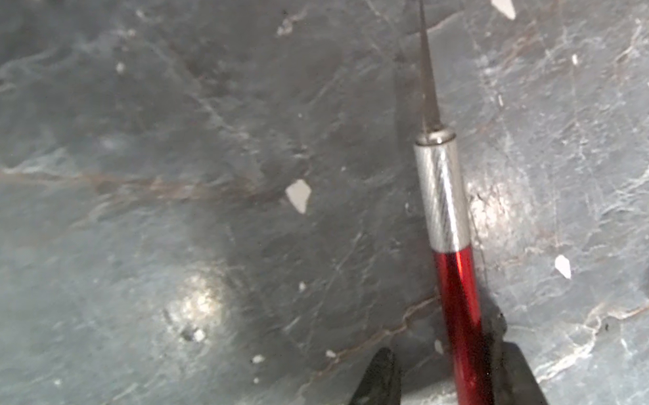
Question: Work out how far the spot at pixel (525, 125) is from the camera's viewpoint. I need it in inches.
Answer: Estimated at 3.1 inches.

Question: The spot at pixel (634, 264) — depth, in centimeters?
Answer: About 8.9 centimeters from the camera.

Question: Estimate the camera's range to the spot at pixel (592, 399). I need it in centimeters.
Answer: I'd estimate 10.4 centimeters.

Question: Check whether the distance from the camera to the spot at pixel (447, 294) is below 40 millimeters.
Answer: no

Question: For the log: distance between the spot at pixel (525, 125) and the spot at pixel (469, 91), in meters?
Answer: The distance is about 0.013 meters.

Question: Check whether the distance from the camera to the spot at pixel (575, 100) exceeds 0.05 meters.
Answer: yes

